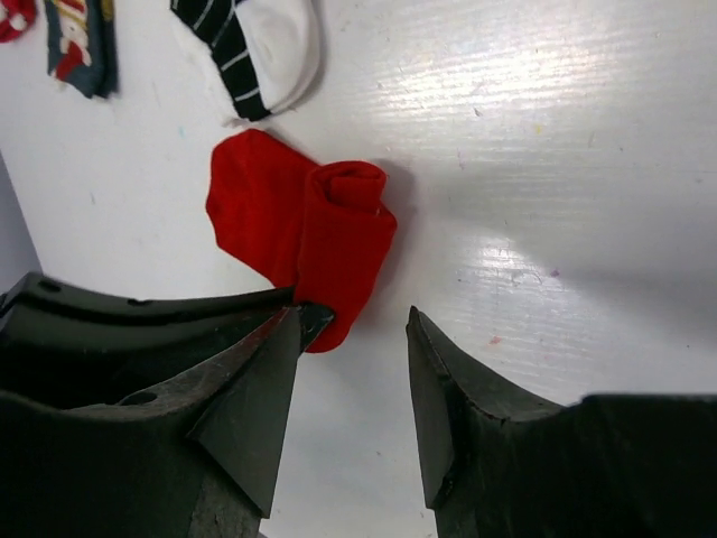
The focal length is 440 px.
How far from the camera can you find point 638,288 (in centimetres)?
15.1

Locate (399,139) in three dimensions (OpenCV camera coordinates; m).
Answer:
(0.014, -0.055, 0.190)

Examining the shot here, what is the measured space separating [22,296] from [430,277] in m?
0.160

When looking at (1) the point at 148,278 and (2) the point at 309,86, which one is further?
(1) the point at 148,278

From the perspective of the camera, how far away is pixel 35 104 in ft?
1.362

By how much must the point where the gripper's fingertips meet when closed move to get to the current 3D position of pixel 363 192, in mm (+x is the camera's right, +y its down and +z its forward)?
(4, -49, 34)

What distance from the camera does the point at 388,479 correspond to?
0.267 metres

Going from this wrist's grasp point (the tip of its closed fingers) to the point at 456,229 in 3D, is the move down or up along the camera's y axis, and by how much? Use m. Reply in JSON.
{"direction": "up", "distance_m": 0.034}

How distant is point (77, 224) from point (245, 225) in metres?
0.291

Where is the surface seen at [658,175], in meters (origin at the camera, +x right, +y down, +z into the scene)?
(0.092, -0.029, 0.137)

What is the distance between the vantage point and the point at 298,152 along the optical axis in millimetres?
227

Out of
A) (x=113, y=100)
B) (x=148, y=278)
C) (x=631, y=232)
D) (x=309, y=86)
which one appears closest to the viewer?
(x=631, y=232)

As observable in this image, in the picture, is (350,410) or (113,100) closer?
(350,410)

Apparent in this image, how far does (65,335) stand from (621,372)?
0.652 feet

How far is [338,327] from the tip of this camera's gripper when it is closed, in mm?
67

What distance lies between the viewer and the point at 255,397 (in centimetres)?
9.6

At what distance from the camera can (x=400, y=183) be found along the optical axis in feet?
0.644

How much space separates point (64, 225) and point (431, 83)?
45.7 centimetres

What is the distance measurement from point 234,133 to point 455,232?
145 mm

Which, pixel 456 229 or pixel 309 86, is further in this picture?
pixel 309 86

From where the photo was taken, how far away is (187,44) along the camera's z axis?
0.231 m

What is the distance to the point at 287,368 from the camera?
0.428 feet

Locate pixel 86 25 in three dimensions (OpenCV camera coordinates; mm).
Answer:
(-189, -163, 294)

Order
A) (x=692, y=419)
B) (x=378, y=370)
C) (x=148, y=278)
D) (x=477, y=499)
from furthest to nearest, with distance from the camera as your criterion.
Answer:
(x=148, y=278) > (x=378, y=370) > (x=477, y=499) > (x=692, y=419)

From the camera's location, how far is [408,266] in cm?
20.8

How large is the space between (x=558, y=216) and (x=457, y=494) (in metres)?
0.119

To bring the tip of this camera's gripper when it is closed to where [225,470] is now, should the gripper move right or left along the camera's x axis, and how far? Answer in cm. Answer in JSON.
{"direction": "left", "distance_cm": 2.0}
